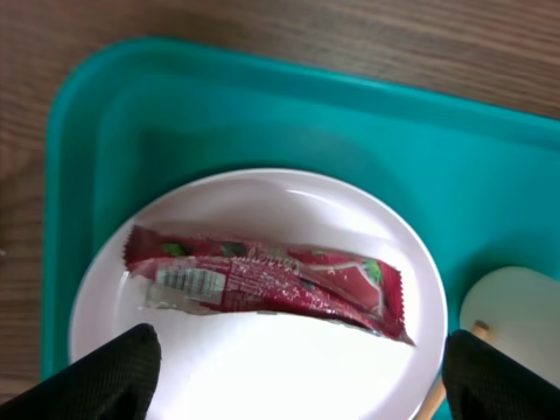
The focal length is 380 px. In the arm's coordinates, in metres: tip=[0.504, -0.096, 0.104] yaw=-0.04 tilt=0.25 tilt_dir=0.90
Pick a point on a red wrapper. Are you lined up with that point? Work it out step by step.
Red wrapper: at (233, 274)
Spot straight below the gripper: (271, 229)
Gap right in the image ≈ -0.019 m
Gap up in the image ≈ -0.010 m
Image right, in the arm's axes = (cos(yaw), sin(yaw)) = (cos(-0.04), sin(-0.04)) = (0.999, -0.040)
Image up, in the arm's axes = (-sin(yaw), cos(yaw)) = (0.040, 0.999)
Move = gap right × image right + gap up × image up = -0.019 × (0.999, -0.040) + (-0.010) × (0.040, 0.999) = (-0.019, -0.009) m
New position = tip + move = (0.504, -0.096) + (-0.019, -0.009) = (0.485, -0.105) m
Distance to move = √((-0.019)² + (-0.009)²) = 0.021 m
Lined up (within 0.02 m)? 0.021 ≥ 0.02, so no
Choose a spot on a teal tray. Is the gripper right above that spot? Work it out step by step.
Teal tray: at (516, 187)
Spot straight below the gripper: (271, 229)
Gap right in the image ≈ 0.134 m
Gap up in the image ≈ 0.018 m
Image right, in the arm's axes = (cos(yaw), sin(yaw)) = (cos(-0.04), sin(-0.04)) = (0.999, -0.040)
Image up, in the arm's axes = (-sin(yaw), cos(yaw)) = (0.040, 0.999)
Move = gap right × image right + gap up × image up = 0.134 × (0.999, -0.040) + 0.018 × (0.040, 0.999) = (0.135, 0.013) m
New position = tip + move = (0.504, -0.096) + (0.135, 0.013) = (0.639, -0.083) m
Distance to move = √(0.135² + 0.013²) = 0.136 m
Lined up (within 0.02 m)? 0.136 ≥ 0.02, so no
